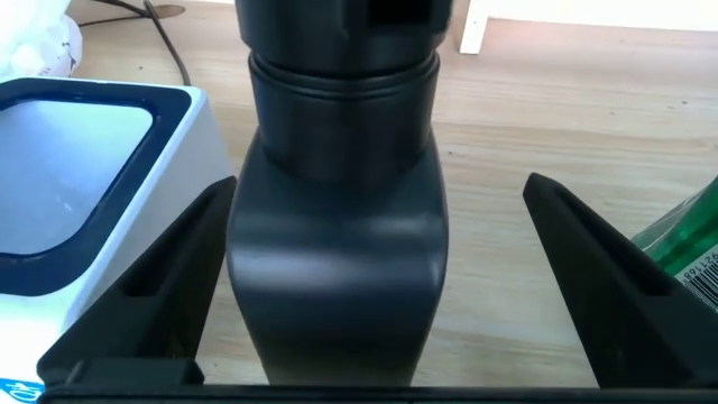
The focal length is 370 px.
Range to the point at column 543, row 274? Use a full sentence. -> Measured from the camera, the point at column 543, row 274 is 7.0 in away.
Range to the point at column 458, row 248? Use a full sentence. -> Measured from the camera, the point at column 458, row 248 is 7.4 in away.
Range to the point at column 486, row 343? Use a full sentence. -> Measured from the camera, the point at column 486, row 343 is 6.1 in away.
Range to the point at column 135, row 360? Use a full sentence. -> Measured from the camera, the point at column 135, row 360 is 2.4 in away.
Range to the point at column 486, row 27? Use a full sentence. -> Measured from the camera, the point at column 486, row 27 is 15.0 in away.
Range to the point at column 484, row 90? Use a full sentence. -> Measured from the camera, the point at column 484, row 90 is 11.7 in away.
